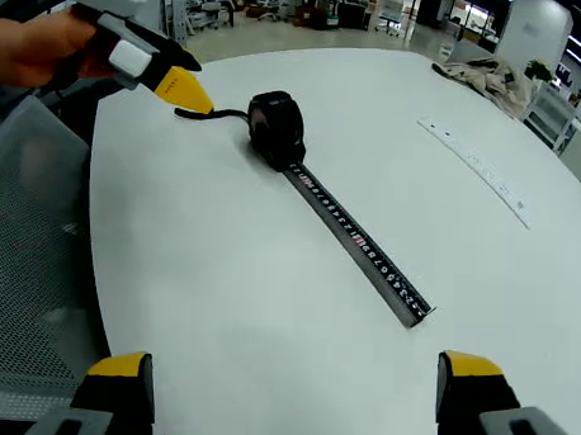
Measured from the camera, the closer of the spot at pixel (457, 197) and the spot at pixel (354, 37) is the spot at pixel (457, 197).
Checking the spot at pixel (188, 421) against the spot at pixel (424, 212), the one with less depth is the spot at pixel (188, 421).
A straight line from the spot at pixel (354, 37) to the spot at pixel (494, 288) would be 4526 mm long.
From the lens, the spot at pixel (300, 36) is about 3236 mm away.
